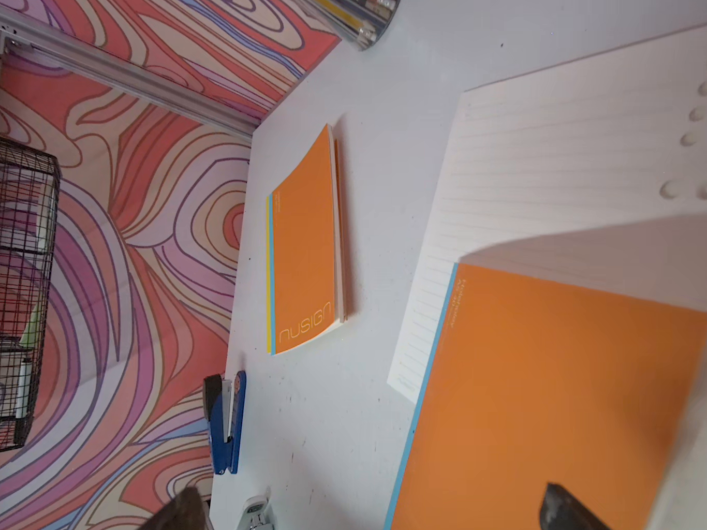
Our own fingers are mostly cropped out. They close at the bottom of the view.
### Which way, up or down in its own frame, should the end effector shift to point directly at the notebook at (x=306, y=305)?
Shift down.

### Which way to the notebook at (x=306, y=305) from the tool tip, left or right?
Should be left.

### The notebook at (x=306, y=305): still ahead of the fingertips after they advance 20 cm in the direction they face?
Yes.

